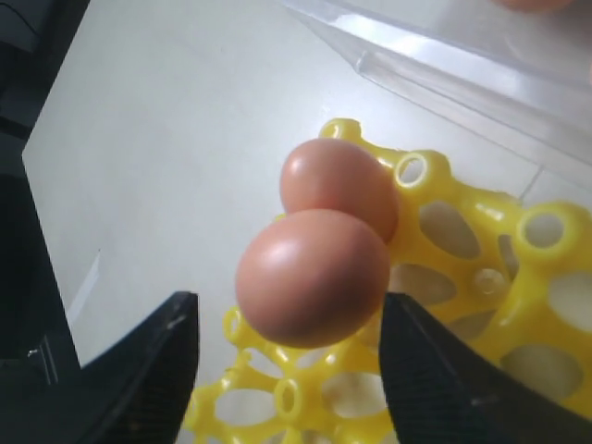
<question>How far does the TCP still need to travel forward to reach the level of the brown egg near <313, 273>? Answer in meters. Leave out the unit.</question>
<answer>0.008</answer>
